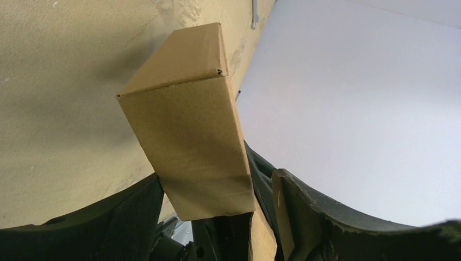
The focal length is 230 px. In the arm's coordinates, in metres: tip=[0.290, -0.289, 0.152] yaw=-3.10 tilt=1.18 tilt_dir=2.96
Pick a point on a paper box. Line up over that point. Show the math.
Paper box: at (176, 100)
Spot straight below the gripper: (50, 100)
Offset right in the image ~ 0.001 m
Offset up in the image ~ 0.060 m
Image right, in the arm's axes = (cos(yaw), sin(yaw)) = (cos(-3.10), sin(-3.10)) = (-0.999, -0.042)
Image up, in the arm's axes = (-sin(yaw), cos(yaw)) = (0.042, -0.999)
Move = offset right * image right + offset up * image up = 0.001 * (-0.999, -0.042) + 0.060 * (0.042, -0.999) = (0.002, -0.060) m
Target = tip + move = (0.290, -0.289) + (0.002, -0.060) = (0.292, -0.349) m
Length of the move = sqrt(0.002**2 + (-0.060)**2) = 0.060 m
Lined up before moving (within 0.02 m)? 0.060 >= 0.02, so no
